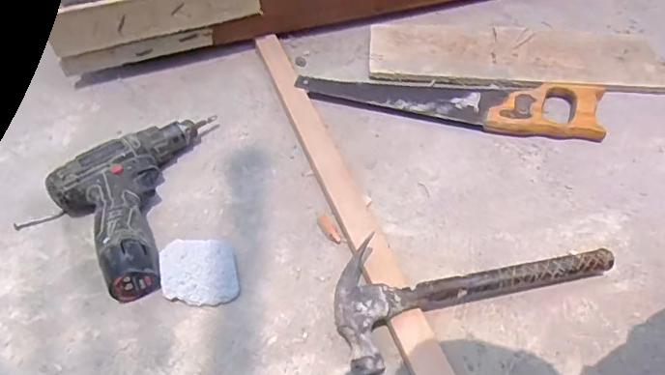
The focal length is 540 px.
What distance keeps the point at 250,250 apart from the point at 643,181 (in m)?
0.476

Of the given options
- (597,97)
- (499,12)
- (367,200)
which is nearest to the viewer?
(367,200)

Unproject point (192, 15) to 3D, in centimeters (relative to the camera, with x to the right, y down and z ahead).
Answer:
(-19.8, -24.3, 76.1)

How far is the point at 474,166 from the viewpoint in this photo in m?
0.670

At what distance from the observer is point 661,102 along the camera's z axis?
0.746 metres

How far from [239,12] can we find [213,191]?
297 millimetres

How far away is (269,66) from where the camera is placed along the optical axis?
0.790 metres

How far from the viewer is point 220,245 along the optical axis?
0.565 meters

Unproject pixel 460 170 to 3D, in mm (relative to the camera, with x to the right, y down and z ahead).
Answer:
(158, -21, 662)

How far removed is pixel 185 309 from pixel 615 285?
1.440 feet

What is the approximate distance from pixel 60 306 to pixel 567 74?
0.707m

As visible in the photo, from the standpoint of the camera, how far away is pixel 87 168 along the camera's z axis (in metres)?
0.598

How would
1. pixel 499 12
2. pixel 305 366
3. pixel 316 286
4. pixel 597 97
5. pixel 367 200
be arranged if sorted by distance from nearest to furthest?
pixel 305 366
pixel 316 286
pixel 367 200
pixel 597 97
pixel 499 12

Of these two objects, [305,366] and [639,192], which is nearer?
[305,366]

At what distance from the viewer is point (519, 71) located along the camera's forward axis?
78.3 cm

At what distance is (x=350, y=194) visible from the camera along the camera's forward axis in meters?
0.618

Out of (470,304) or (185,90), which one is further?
(185,90)

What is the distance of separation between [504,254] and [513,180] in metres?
0.117

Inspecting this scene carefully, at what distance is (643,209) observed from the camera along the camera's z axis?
2.049ft

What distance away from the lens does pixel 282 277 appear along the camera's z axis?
0.567 m

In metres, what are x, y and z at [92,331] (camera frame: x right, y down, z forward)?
(-0.232, 0.139, 0.520)

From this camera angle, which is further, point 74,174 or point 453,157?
point 453,157

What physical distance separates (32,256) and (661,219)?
70.0 cm
